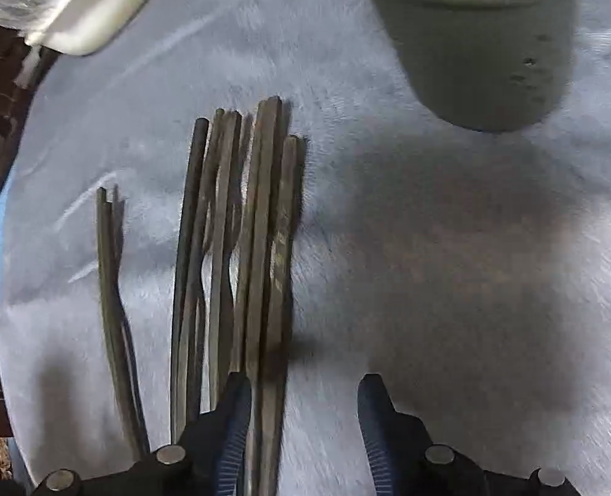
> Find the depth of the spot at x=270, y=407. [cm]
14.0 cm
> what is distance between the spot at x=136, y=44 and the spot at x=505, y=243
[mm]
342 mm
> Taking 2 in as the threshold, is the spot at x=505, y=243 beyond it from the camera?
yes
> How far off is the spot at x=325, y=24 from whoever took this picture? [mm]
184 mm
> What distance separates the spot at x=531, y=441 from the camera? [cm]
9.6 cm
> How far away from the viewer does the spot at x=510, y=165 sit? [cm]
12.2 cm
